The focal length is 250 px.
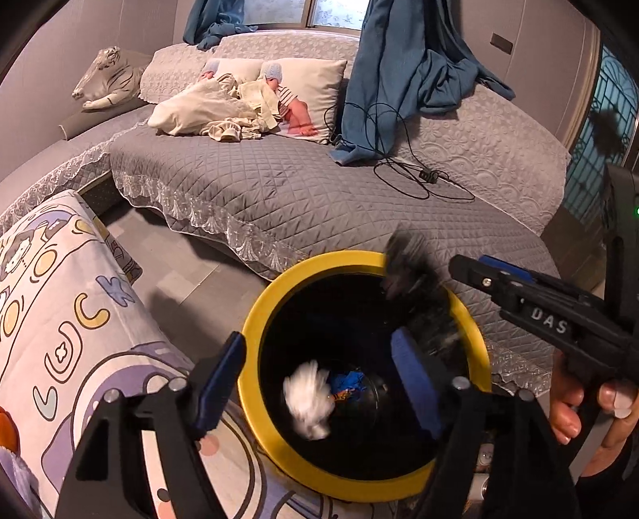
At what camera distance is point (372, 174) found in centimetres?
72.2

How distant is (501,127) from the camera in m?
0.692

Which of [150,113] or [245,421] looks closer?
[245,421]

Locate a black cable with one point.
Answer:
[419, 178]

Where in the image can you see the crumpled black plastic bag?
(415,275)

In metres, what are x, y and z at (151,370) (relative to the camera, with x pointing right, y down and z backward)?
(-0.138, 0.089, -0.153)

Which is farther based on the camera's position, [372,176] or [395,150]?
[395,150]

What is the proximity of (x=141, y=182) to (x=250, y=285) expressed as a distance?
2.019 ft

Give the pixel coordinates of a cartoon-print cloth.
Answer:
(64, 319)

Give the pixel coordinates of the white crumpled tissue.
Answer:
[308, 399]

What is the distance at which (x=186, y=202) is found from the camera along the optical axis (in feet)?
2.178

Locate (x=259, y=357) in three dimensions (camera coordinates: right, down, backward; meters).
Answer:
(-0.052, 0.085, -0.199)

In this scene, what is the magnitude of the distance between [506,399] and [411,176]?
872 mm

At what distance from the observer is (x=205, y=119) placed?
2.417 feet

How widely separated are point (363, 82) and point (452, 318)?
2.991ft

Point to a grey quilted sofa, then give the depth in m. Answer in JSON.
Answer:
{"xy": [278, 186], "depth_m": 0.588}

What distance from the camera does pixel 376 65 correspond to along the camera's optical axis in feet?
2.422

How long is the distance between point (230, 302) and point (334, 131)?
743 mm

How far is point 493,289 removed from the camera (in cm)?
12.8

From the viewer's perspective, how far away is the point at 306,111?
2.679 feet

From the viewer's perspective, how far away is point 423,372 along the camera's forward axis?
8.3 centimetres

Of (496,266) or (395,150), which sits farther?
(395,150)
